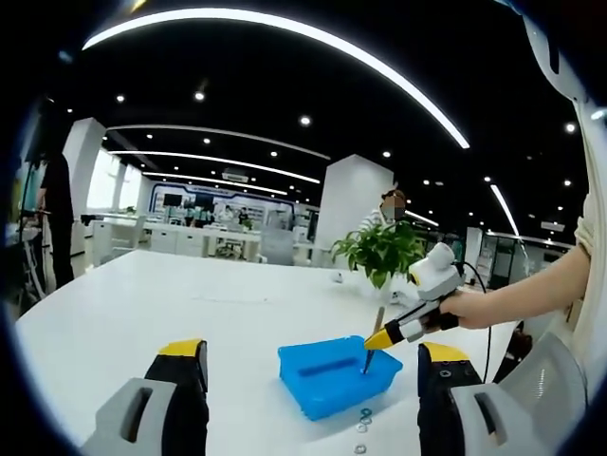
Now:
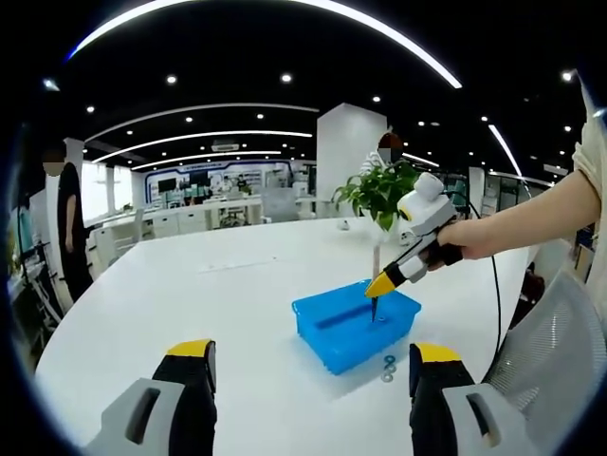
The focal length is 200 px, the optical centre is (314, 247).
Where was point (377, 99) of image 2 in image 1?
[387, 154]
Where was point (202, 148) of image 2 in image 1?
[213, 173]
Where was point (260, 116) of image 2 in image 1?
[274, 154]
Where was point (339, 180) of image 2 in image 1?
[338, 230]
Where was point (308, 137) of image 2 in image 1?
[316, 183]
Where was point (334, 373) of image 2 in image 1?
[310, 419]
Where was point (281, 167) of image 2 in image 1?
[284, 208]
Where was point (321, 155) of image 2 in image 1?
[324, 203]
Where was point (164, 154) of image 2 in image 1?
[176, 168]
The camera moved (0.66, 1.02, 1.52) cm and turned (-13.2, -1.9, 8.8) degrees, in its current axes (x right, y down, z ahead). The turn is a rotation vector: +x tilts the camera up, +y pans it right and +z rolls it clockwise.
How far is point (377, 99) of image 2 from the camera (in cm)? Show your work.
Match in image 1: (387, 154)
Lens distortion: too large to triangulate
Estimated depth ≈ 257.1 cm
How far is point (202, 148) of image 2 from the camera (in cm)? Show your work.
Match in image 1: (213, 173)
Lens distortion: too large to triangulate
Estimated depth ≈ 425.2 cm
